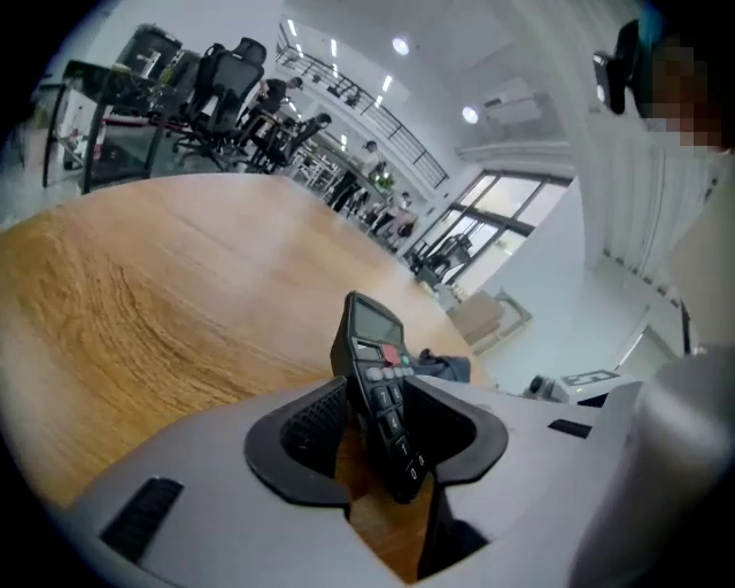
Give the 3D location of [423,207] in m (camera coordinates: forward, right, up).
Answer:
(5.951, 1.887, 3.128)

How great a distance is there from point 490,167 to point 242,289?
7.238 meters

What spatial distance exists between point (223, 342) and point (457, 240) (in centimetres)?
252.2

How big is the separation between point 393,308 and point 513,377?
2.622 m

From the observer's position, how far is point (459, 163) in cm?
543.7

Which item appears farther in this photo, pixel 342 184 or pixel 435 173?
pixel 435 173

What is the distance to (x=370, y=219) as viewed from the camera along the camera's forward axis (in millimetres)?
5637

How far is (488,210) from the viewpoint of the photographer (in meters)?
3.985

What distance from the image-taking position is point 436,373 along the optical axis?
0.202 m

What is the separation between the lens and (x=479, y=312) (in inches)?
99.95

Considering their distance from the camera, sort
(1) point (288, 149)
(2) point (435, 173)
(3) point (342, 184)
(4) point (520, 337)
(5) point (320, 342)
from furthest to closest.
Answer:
(2) point (435, 173) > (4) point (520, 337) > (1) point (288, 149) > (3) point (342, 184) > (5) point (320, 342)

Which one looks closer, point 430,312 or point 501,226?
point 430,312

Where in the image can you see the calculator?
(373, 357)

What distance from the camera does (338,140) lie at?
489.5cm

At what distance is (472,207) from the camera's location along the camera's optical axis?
4.499 meters

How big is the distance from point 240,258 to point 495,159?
6896 millimetres

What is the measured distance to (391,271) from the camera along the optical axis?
654 millimetres

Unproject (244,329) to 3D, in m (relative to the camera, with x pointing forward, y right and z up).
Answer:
(0.117, -0.100, -0.030)
